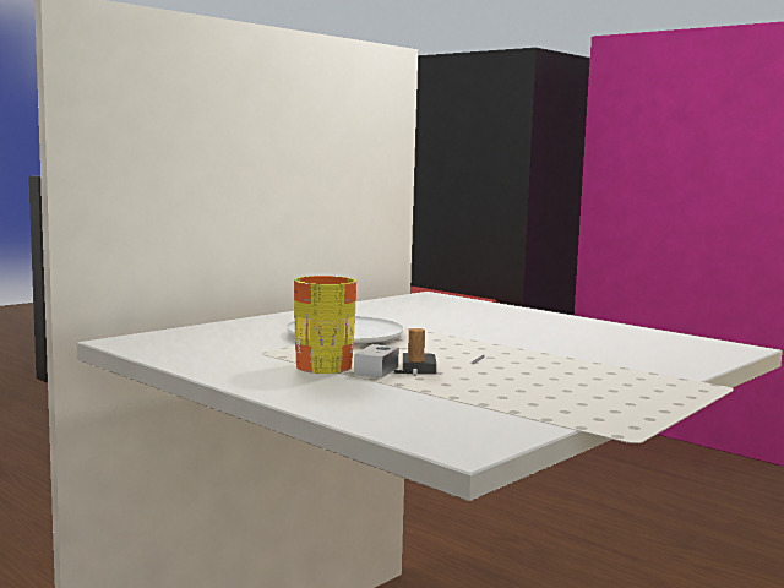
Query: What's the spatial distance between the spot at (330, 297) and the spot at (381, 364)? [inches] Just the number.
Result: 4
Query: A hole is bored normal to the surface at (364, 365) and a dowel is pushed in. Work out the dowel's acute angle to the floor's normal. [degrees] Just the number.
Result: 90
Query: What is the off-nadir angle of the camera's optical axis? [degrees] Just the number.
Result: 81
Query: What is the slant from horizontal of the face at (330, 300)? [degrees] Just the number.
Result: 89
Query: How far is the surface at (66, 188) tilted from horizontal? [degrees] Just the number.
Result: 90
